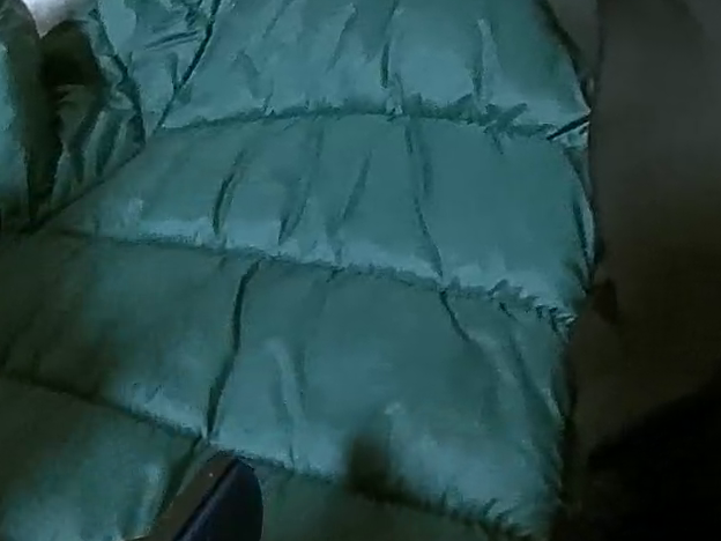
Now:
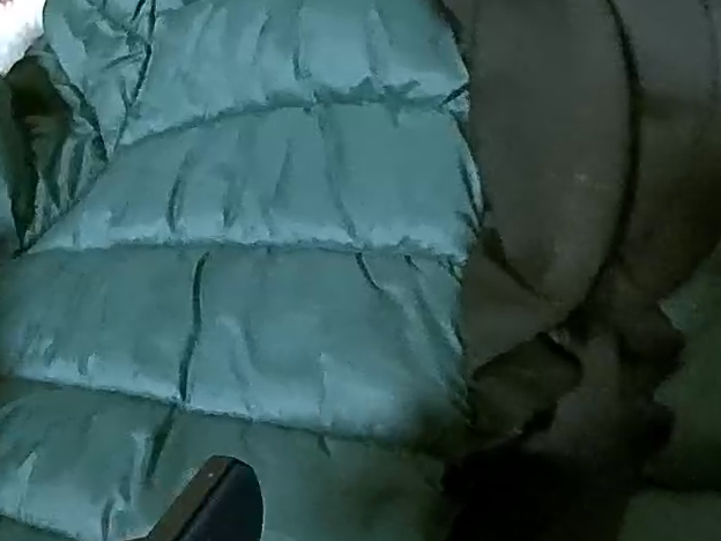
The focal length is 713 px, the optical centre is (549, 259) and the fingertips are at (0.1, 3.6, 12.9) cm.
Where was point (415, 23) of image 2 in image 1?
[528, 42]
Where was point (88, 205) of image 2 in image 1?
[115, 188]
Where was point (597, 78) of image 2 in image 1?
out of view
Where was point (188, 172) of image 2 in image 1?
[241, 171]
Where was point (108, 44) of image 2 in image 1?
[163, 18]
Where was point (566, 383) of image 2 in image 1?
[682, 470]
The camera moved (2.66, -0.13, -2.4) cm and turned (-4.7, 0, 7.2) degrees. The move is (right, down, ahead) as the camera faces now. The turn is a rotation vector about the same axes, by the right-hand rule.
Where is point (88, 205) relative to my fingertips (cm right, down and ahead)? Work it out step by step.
In image 1: (115, 188)
Lens distortion: too large to triangulate
Depth ~ 21.9 cm
Right of the camera ~ -16.7 cm
Down from the camera ~ -2.0 cm
From the fingertips = (right, down, depth) - fingertips = (-16.7, -2.0, 21.9) - (0.1, 3.6, 12.9) = (-16.8, -5.6, 9.0) cm
Would closing now pinch that exact spot? no
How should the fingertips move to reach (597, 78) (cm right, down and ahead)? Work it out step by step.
In image 1: out of view, so can't triangulate
Depth ~ 17.6 cm
Right of the camera = (x - centre x) * depth / focal length = (597 - 549) * 17.6 / 713 = 1.2 cm
Down from the camera = (y - centre y) * depth / focal length = (78 - 259) * 17.6 / 713 = -4.5 cm
From the fingertips = (right, down, depth) - fingertips = (1.2, -4.5, 17.6) - (0.1, 3.6, 12.9) = (1.1, -8.1, 4.7) cm
Would closing now pinch that exact spot? no
